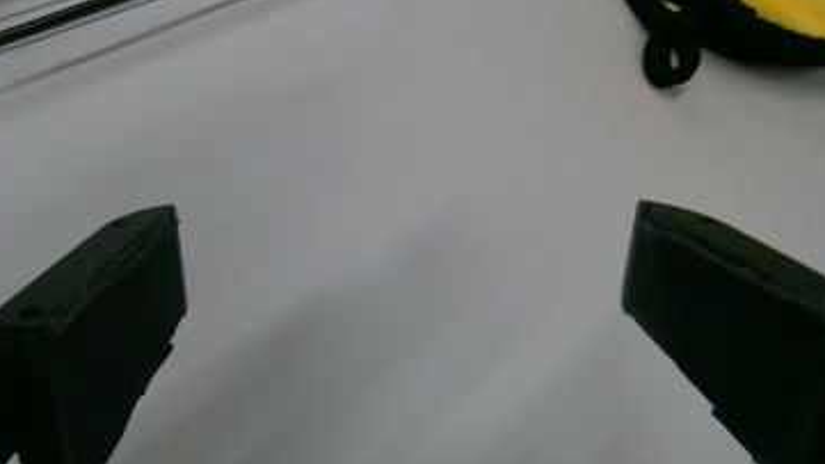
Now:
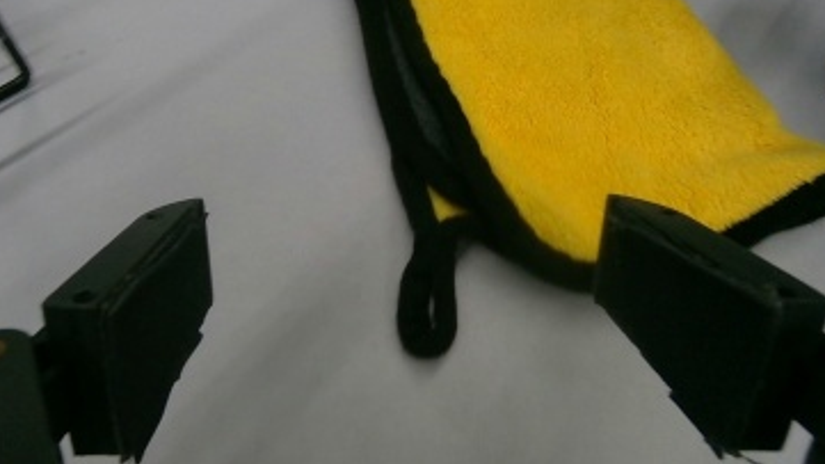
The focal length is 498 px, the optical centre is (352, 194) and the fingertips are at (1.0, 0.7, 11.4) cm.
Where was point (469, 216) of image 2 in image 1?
[707, 10]
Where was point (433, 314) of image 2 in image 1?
[674, 62]
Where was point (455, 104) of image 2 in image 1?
out of view
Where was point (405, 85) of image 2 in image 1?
out of view
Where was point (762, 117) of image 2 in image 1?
out of view
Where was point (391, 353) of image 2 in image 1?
[635, 83]
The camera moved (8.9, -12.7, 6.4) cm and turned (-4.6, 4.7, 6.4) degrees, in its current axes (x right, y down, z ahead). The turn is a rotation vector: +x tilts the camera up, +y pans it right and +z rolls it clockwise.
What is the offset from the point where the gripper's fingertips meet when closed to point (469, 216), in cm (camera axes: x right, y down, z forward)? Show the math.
Same point in image 1: (707, 10)
Lens distortion: small
Without the rotation = (707, 10) rotated by (4.6, -4.7, -6.4) degrees = (636, -62)
Parallax in y = -62 − 216 = -278 px
Pixels from centre = -62 − 194 = -256 px
Depth = (focal length × move down − pixels from centre × move ahead) / parallax = (498 × (-12.7) − (-256) × 6.4) / (-278) = (-6324.6 − (-1638.4)) / (-278) = -4686.2 / (-278) = 16.9 cm
Right of the camera = (x − centre x) × depth / focal length = (469 − 352) × 16.9 / 498 = 4.0 cm
Down from the camera = (y − centre y) × depth / focal length = (216 − 194) × 16.9 / 498 = 0.7 cm
From the fingertips = (right, down, depth) − fingertips = (4.0, 0.7, 16.9) − (1.0, 0.7, 11.4) = (3.0, 0.0, 5.5) cm
Is that point where the fingertips would close? no
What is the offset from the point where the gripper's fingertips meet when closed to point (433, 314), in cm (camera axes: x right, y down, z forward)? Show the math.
Same point in image 1: (674, 62)
Lens distortion: small
Without the rotation = (674, 62) rotated by (4.6, -4.7, -6.4) degrees = (608, -7)
Parallax in y = -7 − 314 = -321 px
Pixels from centre = -7 − 194 = -201 px
Depth = (focal length × move down − pixels from centre × move ahead) / parallax = (498 × (-12.7) − (-201) × 6.4) / (-321) = (-6324.6 − (-1286.4)) / (-321) = -5038.2 / (-321) = 15.7 cm
Right of the camera = (x − centre x) × depth / focal length = (433 − 352) × 15.7 / 498 = 2.6 cm
Down from the camera = (y − centre y) × depth / focal length = (314 − 194) × 15.7 / 498 = 3.8 cm
From the fingertips = (right, down, depth) − fingertips = (2.6, 3.8, 15.7) − (1.0, 0.7, 11.4) = (1.6, 3.1, 4.3) cm
Is that point where the fingertips would close? no
